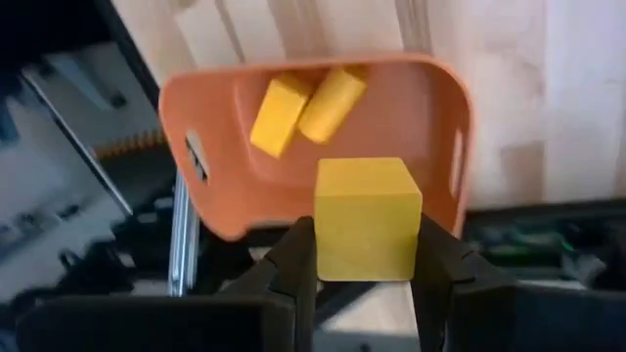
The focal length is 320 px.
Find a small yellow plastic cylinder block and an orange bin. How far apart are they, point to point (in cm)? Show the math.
Small yellow plastic cylinder block: pixel (339, 91), depth ≈ 23.3 cm
Orange bin: pixel (407, 122), depth ≈ 25.4 cm
Difference in the image plane ≈ 5.9 cm
Depth difference = 25.4 − 23.3 = 2.1 cm
Straight-line distance = √(difference in the image plane² + depth difference²) = √(5.9² + 2.1²) = 6.3 cm
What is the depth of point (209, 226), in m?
0.27
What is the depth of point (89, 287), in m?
0.46
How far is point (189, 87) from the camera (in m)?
0.23
